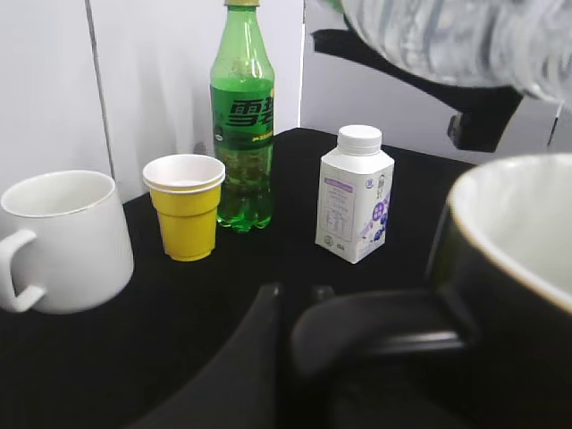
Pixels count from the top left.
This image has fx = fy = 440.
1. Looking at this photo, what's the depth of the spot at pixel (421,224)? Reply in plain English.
In this image, the depth of the spot at pixel (421,224) is roughly 49.1cm.
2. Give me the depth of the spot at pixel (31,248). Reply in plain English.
The range from the camera to the spot at pixel (31,248) is 31.3cm.
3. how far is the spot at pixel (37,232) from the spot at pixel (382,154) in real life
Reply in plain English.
Taking depth into account, the spot at pixel (382,154) and the spot at pixel (37,232) are 29.1cm apart.
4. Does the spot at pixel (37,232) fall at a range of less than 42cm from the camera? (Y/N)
Y
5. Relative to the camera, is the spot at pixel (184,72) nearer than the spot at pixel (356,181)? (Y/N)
N
